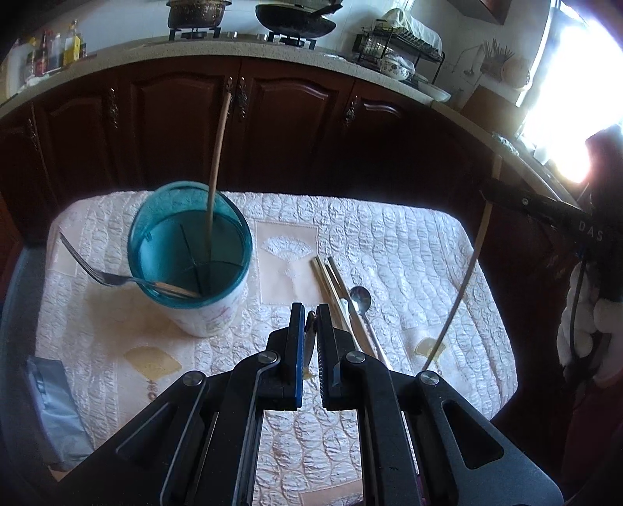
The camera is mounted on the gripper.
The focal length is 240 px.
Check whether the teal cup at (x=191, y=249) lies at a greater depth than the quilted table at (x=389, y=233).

No.

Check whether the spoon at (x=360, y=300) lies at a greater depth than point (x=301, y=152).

No.

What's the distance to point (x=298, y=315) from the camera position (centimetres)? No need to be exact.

About 11 centimetres.

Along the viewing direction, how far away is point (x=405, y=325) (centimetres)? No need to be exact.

About 34 centimetres.

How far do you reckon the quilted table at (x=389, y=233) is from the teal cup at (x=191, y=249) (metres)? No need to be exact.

About 0.34 metres.

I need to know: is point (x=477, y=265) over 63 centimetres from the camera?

No.

